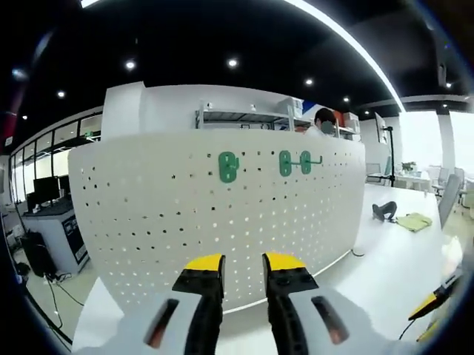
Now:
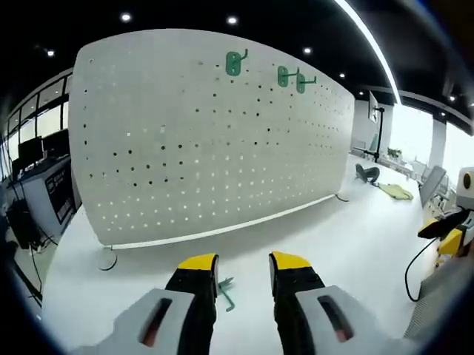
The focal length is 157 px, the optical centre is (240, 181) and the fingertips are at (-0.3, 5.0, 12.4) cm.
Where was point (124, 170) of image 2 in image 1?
[130, 248]
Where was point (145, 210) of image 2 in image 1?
[156, 282]
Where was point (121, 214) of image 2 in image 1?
[132, 283]
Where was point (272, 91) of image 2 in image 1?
[274, 184]
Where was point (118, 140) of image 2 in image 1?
[120, 223]
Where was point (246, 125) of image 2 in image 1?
[249, 219]
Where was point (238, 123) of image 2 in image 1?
[240, 219]
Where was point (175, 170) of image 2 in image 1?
[180, 251]
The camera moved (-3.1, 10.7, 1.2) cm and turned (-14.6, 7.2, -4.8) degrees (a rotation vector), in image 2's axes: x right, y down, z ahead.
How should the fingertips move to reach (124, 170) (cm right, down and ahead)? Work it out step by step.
In image 1: (130, 248)
Lens distortion: too large to triangulate
Depth: about 18.4 cm
Right of the camera: about -17.1 cm
Down from the camera: about -1.6 cm
From the fingertips = (right, down, depth) - fingertips = (-17.1, -1.6, 18.4) - (-0.3, 5.0, 12.4) = (-16.8, -6.6, 6.0) cm
Between the fingers? no
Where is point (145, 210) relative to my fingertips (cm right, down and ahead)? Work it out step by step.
In image 1: (156, 282)
Lens distortion: too large to triangulate
Depth: about 22.1 cm
Right of the camera: about -15.7 cm
Down from the camera: about 4.8 cm
From the fingertips = (right, down, depth) - fingertips = (-15.7, 4.8, 22.1) - (-0.3, 5.0, 12.4) = (-15.4, -0.2, 9.7) cm
Between the fingers? no
